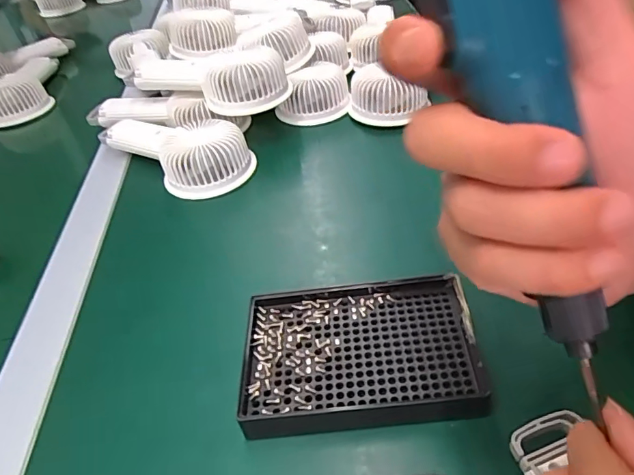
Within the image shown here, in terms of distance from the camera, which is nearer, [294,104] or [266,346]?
[266,346]

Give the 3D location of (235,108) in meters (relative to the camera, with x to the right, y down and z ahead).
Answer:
(-0.079, -0.127, 0.466)

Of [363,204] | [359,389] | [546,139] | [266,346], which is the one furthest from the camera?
[363,204]

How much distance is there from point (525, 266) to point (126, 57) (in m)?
0.66

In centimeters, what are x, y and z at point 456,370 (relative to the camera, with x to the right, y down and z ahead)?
(8.1, 7.7, 26.2)

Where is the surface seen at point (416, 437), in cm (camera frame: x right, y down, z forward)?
(5.6, 11.3, 25.4)

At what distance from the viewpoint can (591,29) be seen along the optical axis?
141 mm

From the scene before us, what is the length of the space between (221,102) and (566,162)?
393mm

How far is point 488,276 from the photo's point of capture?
15.3cm

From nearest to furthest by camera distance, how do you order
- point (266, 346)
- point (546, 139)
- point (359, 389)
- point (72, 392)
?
point (546, 139), point (359, 389), point (266, 346), point (72, 392)

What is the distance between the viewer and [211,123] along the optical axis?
46.8 centimetres

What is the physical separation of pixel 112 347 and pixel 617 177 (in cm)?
34.3

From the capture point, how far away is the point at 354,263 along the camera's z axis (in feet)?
1.17

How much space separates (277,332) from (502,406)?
14.2 cm

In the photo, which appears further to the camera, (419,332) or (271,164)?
(271,164)

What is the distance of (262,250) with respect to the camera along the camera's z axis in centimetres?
38.1

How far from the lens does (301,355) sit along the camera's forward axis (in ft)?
0.93

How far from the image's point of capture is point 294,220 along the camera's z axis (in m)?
0.40

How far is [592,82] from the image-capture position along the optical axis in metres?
0.14

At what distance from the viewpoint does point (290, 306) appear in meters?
0.31

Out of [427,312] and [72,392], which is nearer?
[427,312]

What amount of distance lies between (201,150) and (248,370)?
229 mm

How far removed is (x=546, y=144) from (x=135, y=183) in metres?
0.42
